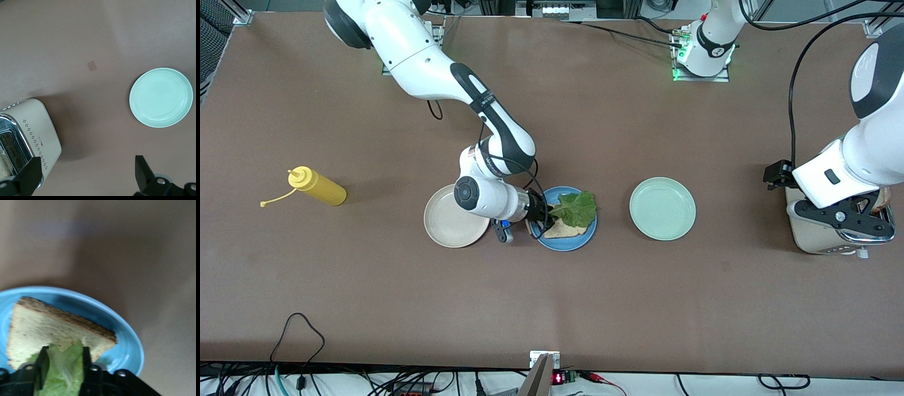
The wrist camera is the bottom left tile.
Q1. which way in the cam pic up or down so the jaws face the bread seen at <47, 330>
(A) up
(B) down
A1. (A)

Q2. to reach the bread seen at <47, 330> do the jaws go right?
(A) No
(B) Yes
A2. (A)

